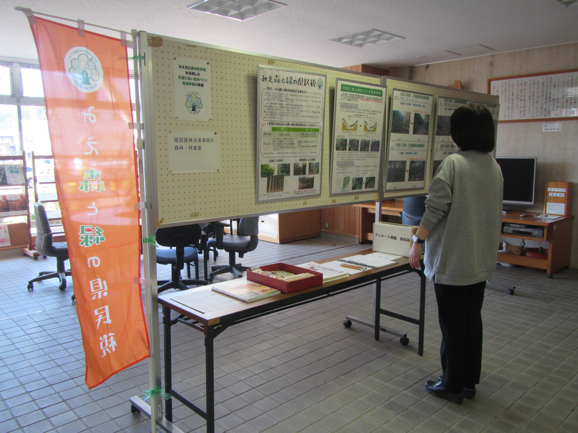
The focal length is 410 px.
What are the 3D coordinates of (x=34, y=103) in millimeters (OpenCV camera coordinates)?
(-3672, -1627, 5977)

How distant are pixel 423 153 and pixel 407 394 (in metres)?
1.78

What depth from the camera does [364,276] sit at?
7.82 ft

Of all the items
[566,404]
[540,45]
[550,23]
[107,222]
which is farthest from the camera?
[540,45]

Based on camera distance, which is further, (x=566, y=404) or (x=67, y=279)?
(x=67, y=279)

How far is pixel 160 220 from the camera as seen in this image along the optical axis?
1.88 metres

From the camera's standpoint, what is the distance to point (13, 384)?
2.52 metres

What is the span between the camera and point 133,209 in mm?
1861

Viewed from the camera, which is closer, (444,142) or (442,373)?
(442,373)

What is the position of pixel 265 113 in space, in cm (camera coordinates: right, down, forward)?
(-12, -54, 218)

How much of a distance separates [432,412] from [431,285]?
2.54 metres

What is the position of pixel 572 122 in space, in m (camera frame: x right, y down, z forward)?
(3.42, -1.14, 5.00)

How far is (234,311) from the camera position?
1785 millimetres

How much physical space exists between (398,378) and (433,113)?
1980 millimetres

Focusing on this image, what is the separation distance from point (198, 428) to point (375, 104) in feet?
7.21

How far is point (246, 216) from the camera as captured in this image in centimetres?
220

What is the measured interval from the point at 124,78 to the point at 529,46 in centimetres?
519

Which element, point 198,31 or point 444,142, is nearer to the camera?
point 444,142

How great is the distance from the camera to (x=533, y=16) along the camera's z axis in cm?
396

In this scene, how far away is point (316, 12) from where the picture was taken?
153 inches

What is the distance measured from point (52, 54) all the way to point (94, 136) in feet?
1.10

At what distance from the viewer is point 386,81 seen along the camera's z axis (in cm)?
282

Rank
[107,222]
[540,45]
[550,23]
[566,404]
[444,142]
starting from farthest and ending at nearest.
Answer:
[540,45]
[550,23]
[444,142]
[566,404]
[107,222]
